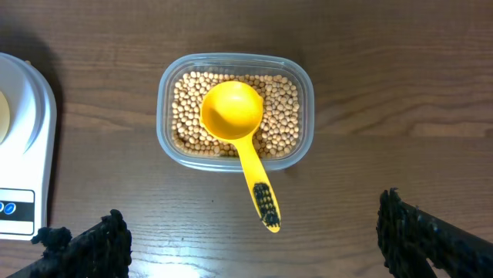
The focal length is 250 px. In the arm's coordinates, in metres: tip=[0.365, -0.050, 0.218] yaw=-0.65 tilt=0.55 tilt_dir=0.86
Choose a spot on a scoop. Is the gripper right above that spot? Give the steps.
Scoop: pixel (230, 112)
Where the gripper would land: (237, 185)
Offset right in the picture ≈ -0.010 m
Offset up in the picture ≈ 0.082 m
Picture right, in the arm's axes = (cos(yaw), sin(yaw)) = (cos(-0.65), sin(-0.65)) = (0.796, -0.605)
Picture up, in the arm's axes = (-sin(yaw), cos(yaw)) = (0.605, 0.796)
Move = offset right · picture right + offset up · picture up = -0.010 · (0.796, -0.605) + 0.082 · (0.605, 0.796) = (0.042, 0.071) m
Goal = tip + move = (0.365, -0.050) + (0.042, 0.071) = (0.407, 0.021) m
Distance to move = √(0.042² + 0.071²) = 0.082 m
Lined up (within 0.02 m)? 0.082 ≥ 0.02, so no
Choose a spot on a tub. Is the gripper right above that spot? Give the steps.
Tub: pixel (303, 85)
Where the gripper would land: (237, 185)
Offset right in the picture ≈ 0.067 m
Offset up in the picture ≈ 0.110 m
Picture right, in the arm's axes = (cos(yaw), sin(yaw)) = (cos(-0.65), sin(-0.65)) = (0.796, -0.605)
Picture up, in the arm's axes = (-sin(yaw), cos(yaw)) = (0.605, 0.796)
Move = offset right · picture right + offset up · picture up = 0.067 · (0.796, -0.605) + 0.110 · (0.605, 0.796) = (0.120, 0.047) m
Goal = tip + move = (0.365, -0.050) + (0.120, 0.047) = (0.485, -0.003) m
Distance to move = √(0.120² + 0.047²) = 0.129 m
Lined up (within 0.02 m)? 0.129 ≥ 0.02, so no
